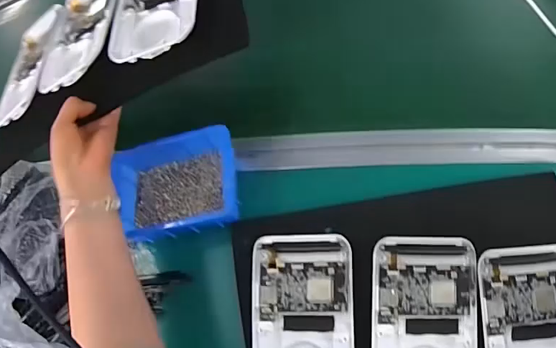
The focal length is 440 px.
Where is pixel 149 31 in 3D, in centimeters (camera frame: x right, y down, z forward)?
(-13.5, -13.9, 41.4)

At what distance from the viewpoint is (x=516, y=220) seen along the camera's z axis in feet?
1.24

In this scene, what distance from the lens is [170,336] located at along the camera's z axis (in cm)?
44.1

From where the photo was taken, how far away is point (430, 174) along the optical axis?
0.43 metres

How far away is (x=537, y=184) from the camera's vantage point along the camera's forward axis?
1.297ft

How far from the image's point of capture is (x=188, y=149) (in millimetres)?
497

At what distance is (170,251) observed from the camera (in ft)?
1.56

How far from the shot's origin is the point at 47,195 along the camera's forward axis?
0.48 metres

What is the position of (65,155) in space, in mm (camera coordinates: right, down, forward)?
(-208, -22, 390)

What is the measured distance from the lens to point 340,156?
471 mm

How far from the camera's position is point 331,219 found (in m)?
0.42

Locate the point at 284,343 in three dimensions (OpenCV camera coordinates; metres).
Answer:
(0.000, 0.157, 0.397)
